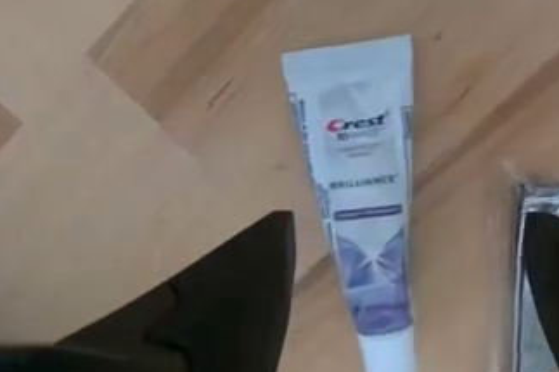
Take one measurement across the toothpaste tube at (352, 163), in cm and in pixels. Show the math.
Physical size ≈ 8.5 cm
Opposite edges: (347, 44), (360, 352)
Size in the image = √((360 - 347)² + (352 - 44)²) = 308 px
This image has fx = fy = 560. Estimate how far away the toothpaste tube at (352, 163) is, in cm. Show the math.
Depth = focal length × physical size / size in the image = 560 × 8.5 / 308 = 15.5 cm
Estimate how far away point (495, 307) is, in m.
0.175
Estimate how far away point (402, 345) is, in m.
0.154
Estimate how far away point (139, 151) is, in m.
0.164
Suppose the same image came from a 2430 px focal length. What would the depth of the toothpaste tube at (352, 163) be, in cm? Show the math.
Depth = focal length × physical size / size in the image = 2430 × 8.5 / 308 = 67.1 cm
